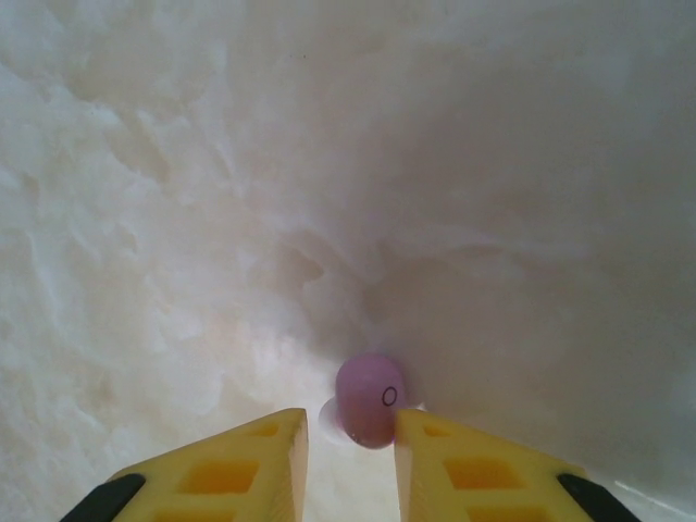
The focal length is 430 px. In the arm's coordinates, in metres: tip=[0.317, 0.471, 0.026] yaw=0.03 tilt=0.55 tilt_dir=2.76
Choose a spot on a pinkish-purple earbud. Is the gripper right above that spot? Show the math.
Pinkish-purple earbud: pixel (370, 397)
Where the gripper would land: (354, 423)
Offset right in the picture ≈ 0.003 m
Offset up in the picture ≈ 0.006 m
Picture right, in the arm's axes = (cos(yaw), sin(yaw)) = (cos(0.03), sin(0.03)) = (1.000, 0.030)
Picture up, in the arm's axes = (-sin(yaw), cos(yaw)) = (-0.030, 1.000)
Move = offset right * picture right + offset up * picture up = 0.003 * (1.000, 0.030) + 0.006 * (-0.030, 1.000) = (0.003, 0.006) m
New position = tip + move = (0.317, 0.471) + (0.003, 0.006) = (0.320, 0.477) m
Distance to move = sqrt(0.003^2 + 0.006^2) = 0.007 m
Lined up (within 0.02 m)? 0.007 < 0.02, so yes
